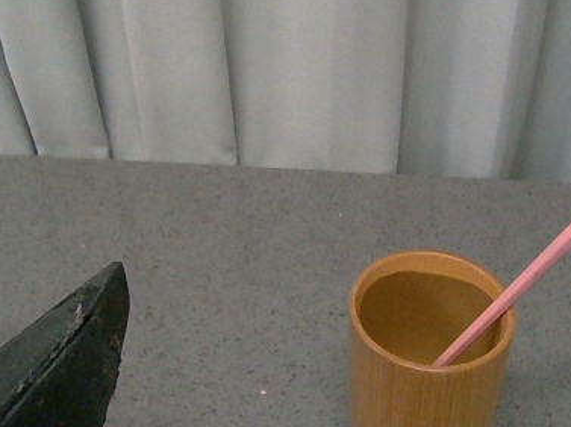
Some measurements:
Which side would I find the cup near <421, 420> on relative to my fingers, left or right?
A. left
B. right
B.
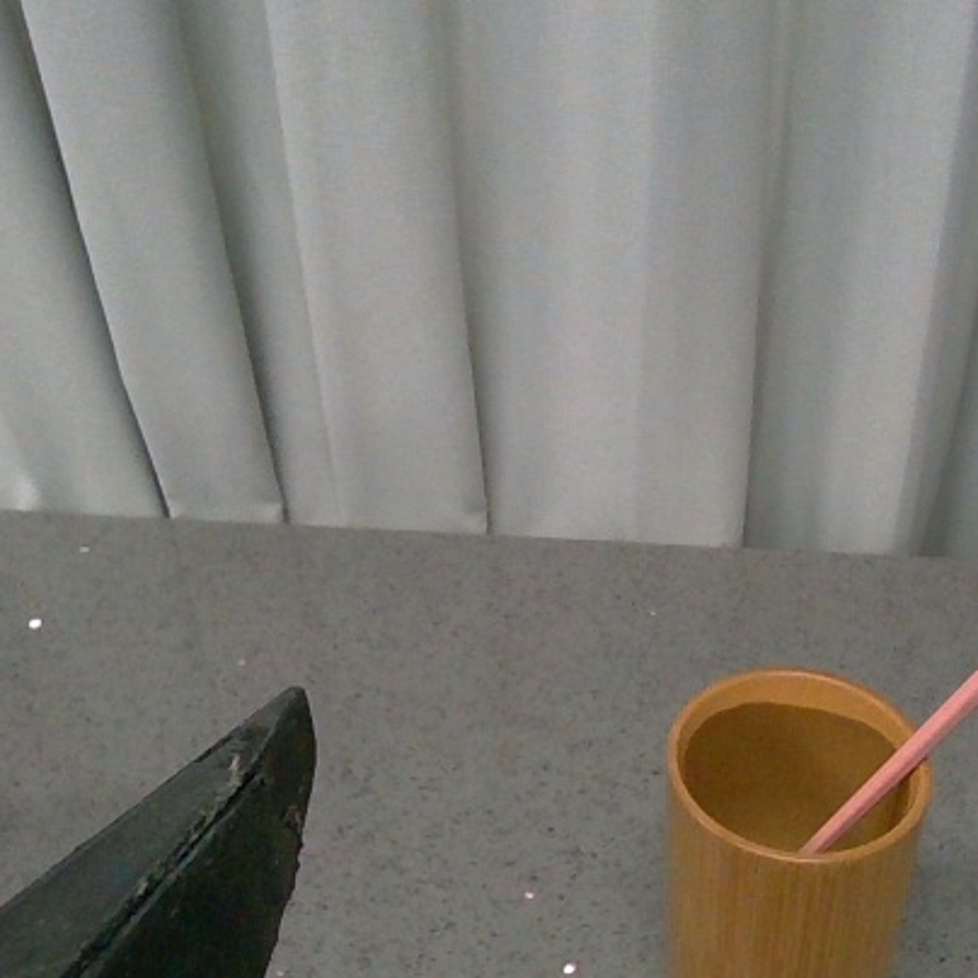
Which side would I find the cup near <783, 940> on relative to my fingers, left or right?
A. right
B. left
A.
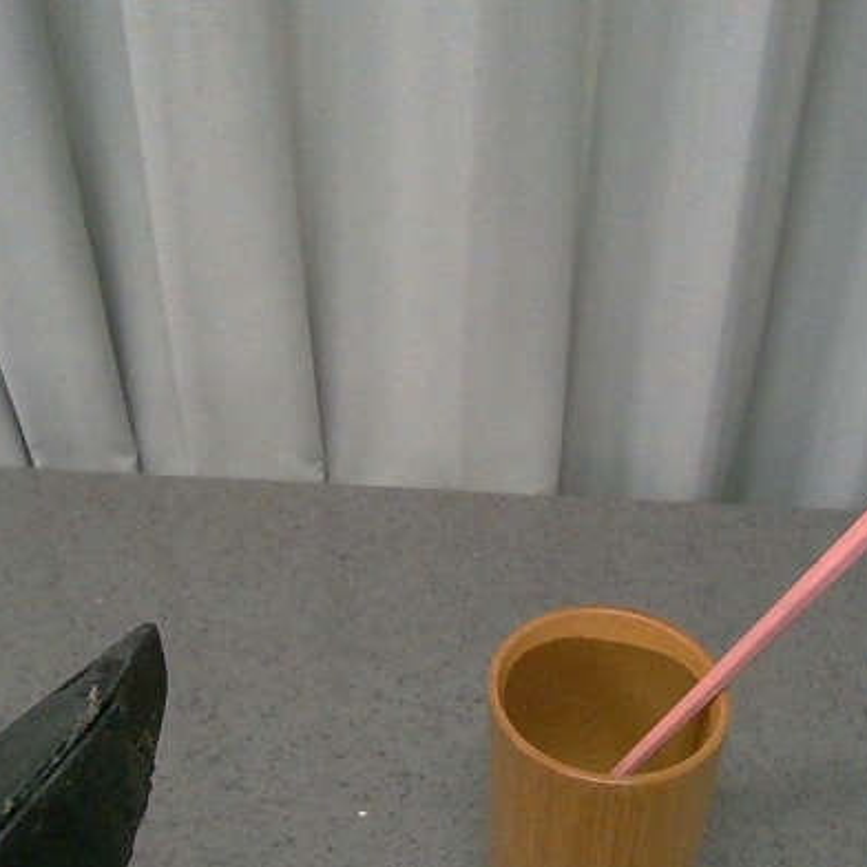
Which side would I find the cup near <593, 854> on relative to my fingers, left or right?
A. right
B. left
A.
